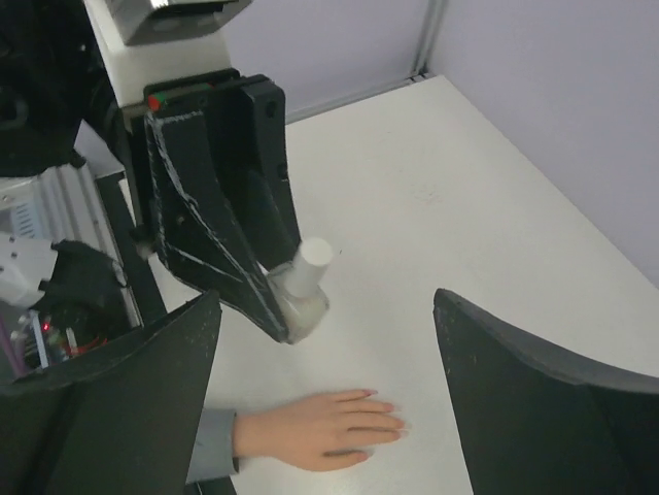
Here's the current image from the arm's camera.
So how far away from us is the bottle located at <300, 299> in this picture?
Roughly 7.8 in.
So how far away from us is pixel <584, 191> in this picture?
Roughly 27.4 in.
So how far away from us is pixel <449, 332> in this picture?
Roughly 5.2 in.
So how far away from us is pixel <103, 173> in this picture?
Roughly 28.6 in.
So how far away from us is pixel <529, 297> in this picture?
Roughly 24.6 in.
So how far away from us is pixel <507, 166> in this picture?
Roughly 30.0 in.
